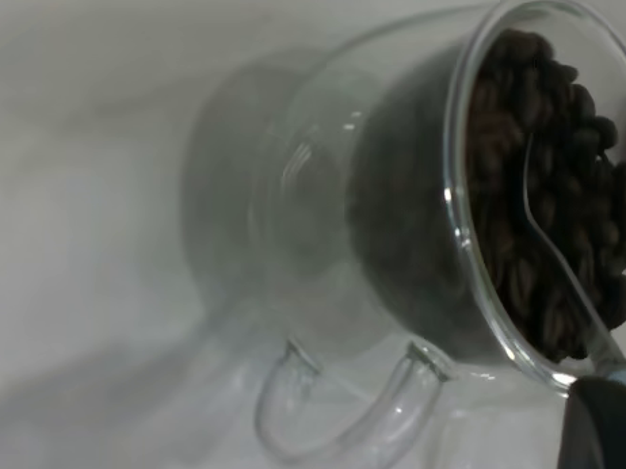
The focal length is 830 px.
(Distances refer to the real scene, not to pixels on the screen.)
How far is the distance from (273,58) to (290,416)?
0.318ft

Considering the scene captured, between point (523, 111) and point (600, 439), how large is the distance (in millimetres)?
91

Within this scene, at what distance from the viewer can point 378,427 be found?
24.1 centimetres

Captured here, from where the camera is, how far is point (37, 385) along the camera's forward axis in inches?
7.06

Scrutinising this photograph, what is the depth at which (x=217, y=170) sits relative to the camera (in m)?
0.213

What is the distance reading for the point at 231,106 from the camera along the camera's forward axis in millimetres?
217

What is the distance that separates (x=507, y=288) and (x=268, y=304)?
72mm

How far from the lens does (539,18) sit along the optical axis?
183 mm

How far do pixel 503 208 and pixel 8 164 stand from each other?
10.5 centimetres

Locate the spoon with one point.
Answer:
(599, 340)

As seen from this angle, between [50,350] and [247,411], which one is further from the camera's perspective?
[247,411]

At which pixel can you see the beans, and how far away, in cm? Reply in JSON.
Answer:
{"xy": [557, 175], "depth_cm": 18.6}

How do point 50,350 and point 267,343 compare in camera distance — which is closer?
point 50,350

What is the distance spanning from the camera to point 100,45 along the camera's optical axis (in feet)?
0.643

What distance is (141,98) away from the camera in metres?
0.201

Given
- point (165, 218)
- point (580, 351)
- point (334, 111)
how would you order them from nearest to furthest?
point (580, 351)
point (165, 218)
point (334, 111)

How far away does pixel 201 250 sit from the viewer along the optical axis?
20.8 centimetres

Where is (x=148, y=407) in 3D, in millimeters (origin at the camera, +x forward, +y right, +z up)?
(195, -38, -41)

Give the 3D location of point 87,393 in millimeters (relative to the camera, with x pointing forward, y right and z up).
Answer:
(186, -50, -36)
